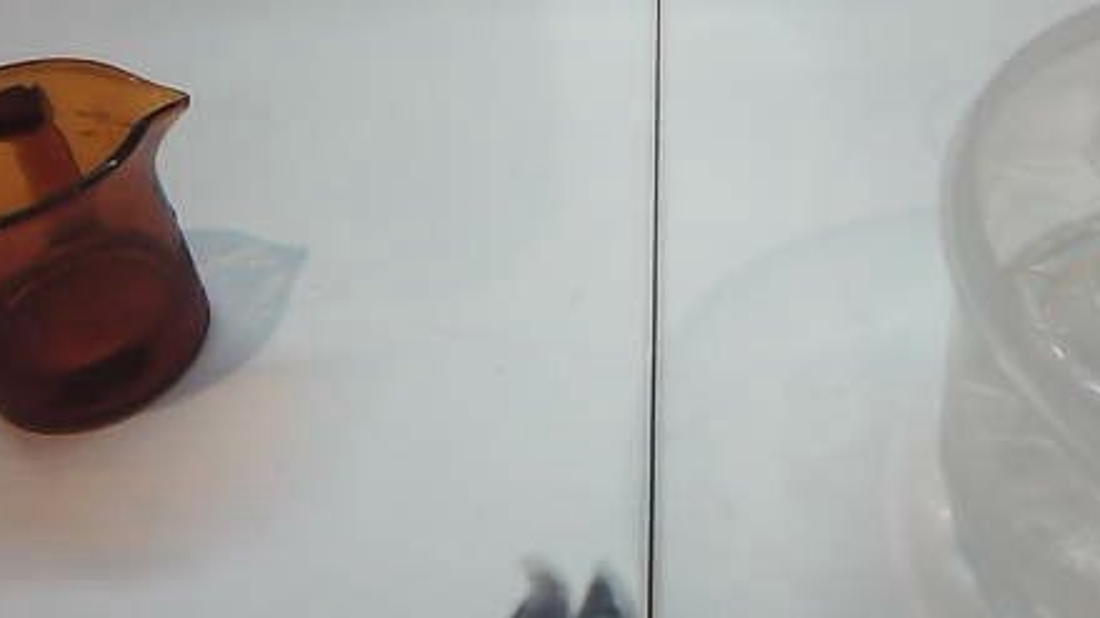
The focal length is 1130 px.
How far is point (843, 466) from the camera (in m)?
0.23
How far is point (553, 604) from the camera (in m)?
0.21
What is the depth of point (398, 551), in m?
0.22
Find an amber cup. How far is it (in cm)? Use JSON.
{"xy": [46, 211], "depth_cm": 21.7}
